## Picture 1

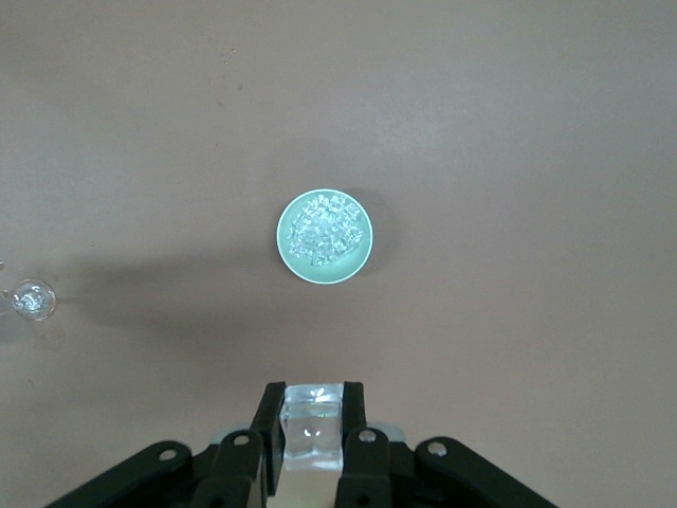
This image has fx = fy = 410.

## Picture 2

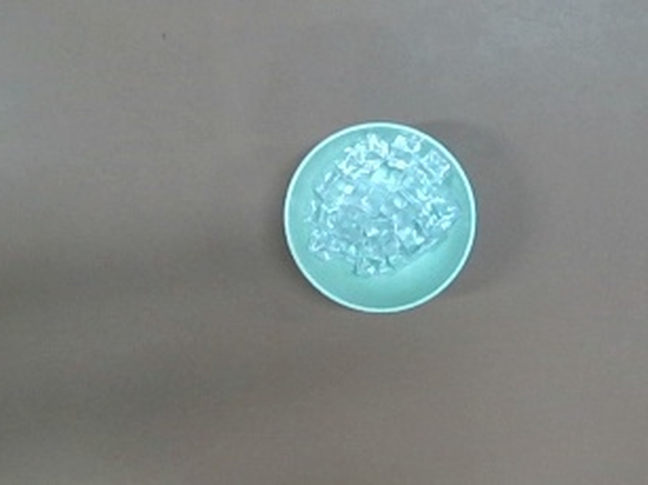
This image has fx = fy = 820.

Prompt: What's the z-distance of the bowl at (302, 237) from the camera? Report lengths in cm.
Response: 59.3

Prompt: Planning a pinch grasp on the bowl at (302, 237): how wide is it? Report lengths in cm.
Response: 13.7

